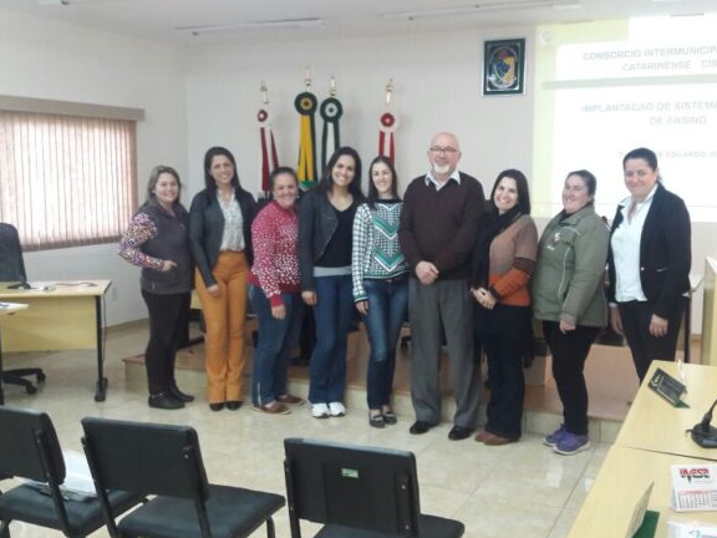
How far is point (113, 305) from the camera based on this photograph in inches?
253

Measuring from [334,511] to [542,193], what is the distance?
4466 mm

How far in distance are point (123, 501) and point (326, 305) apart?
1884 millimetres

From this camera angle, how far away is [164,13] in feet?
18.1

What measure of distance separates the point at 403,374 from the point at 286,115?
313 cm

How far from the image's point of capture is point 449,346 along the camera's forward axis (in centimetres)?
369

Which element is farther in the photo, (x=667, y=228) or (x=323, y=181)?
(x=323, y=181)

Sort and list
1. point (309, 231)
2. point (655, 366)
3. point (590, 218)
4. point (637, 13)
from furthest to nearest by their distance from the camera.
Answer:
point (637, 13) → point (309, 231) → point (590, 218) → point (655, 366)

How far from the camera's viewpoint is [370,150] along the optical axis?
6.44 meters

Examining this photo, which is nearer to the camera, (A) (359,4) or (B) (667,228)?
(B) (667,228)

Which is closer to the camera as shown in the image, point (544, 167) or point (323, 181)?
point (323, 181)

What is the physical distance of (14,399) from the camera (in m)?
4.64

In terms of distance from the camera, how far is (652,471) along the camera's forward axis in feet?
5.67

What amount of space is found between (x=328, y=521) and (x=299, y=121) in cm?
529

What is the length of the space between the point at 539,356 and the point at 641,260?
130 centimetres

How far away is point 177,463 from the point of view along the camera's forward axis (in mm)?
1930

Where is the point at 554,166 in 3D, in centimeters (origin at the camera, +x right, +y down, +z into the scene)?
(156, -82, 572)

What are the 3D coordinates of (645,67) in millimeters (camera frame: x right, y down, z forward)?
(2134, -1496, 5318)

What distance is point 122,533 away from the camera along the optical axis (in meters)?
2.07

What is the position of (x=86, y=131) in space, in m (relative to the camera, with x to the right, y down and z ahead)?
(-2.23, -1.13, 6.11)

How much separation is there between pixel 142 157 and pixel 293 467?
5.37 metres

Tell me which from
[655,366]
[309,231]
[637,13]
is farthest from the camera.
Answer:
[637,13]

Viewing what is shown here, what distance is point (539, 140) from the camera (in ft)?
18.9
